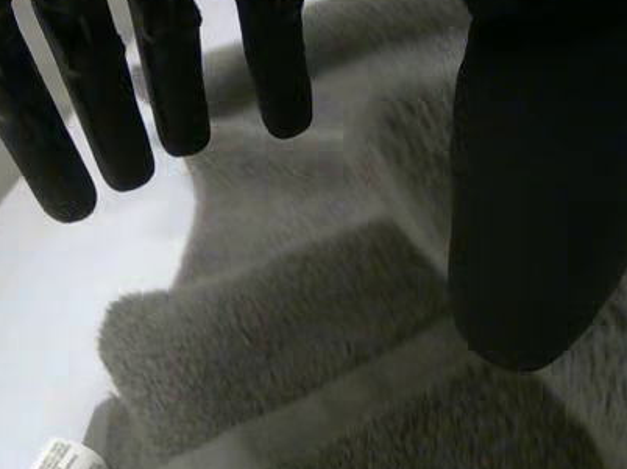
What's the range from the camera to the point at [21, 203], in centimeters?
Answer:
58.0
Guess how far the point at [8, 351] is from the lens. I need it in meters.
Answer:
0.420
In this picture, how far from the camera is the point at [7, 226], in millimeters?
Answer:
563
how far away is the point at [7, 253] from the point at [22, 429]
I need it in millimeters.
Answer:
223
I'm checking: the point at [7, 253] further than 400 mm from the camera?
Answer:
yes
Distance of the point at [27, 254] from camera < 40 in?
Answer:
yes
